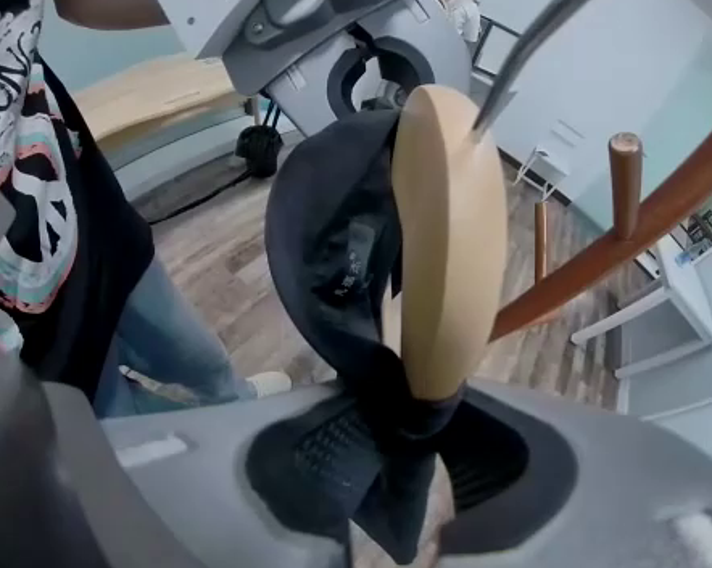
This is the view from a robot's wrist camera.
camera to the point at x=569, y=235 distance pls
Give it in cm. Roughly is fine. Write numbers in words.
One hundred eighty-four centimetres
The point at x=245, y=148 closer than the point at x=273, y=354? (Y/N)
N
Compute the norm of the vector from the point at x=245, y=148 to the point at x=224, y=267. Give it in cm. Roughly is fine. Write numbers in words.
Seventy-five centimetres
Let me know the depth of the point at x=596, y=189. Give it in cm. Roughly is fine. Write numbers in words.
One hundred sixty-nine centimetres
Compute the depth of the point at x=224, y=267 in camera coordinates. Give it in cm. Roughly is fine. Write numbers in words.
One hundred twenty-two centimetres
